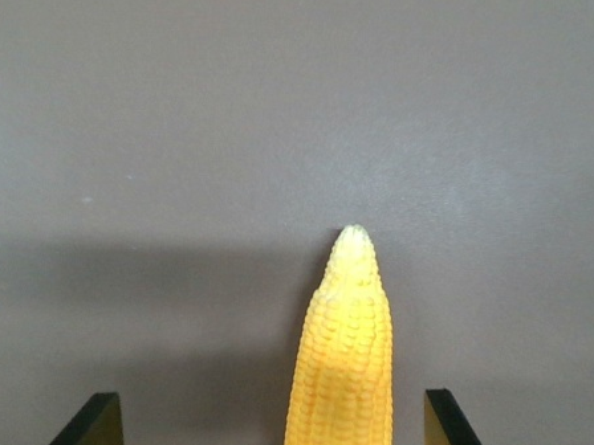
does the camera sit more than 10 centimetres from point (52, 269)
Yes

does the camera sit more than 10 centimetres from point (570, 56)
Yes

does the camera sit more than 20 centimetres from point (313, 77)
Yes

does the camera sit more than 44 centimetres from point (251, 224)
No

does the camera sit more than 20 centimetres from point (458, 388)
Yes

